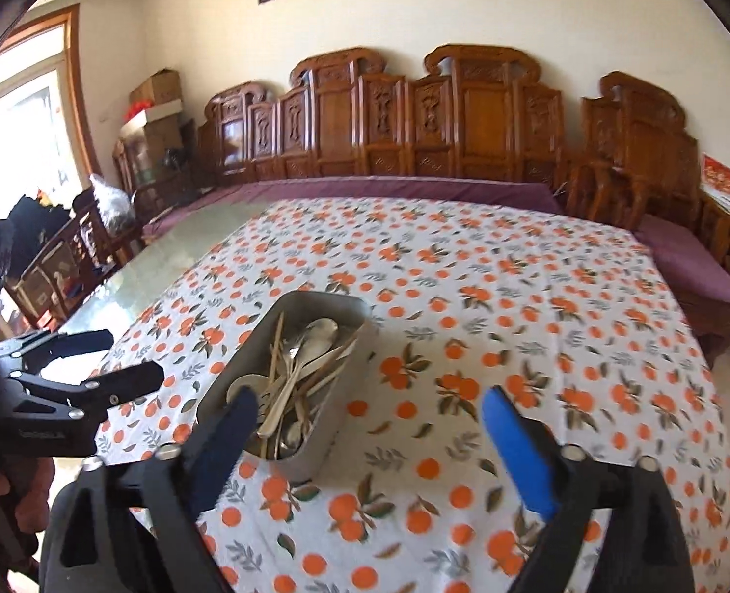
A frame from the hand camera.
Operator: If you measured straight from pixel [608, 346] to pixel [407, 550] with a ruler, what would you get (centimetres)? Answer in JSON.
Robot: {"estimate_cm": 33.8}
Operator: Which is nearer to the camera, would you say: pixel [374, 216] or pixel [608, 346]? Answer in JSON.
Robot: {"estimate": "pixel [608, 346]"}
Operator: Straight-line distance, pixel [473, 312] to pixel [379, 94] (centimetres)? Answer in JSON.
Robot: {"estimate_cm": 125.6}
Operator: Tell me how far into the scene pixel [407, 550] sits, measured from the camera. Use centimetres. Answer in JSON.
Robot: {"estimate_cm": 17.4}
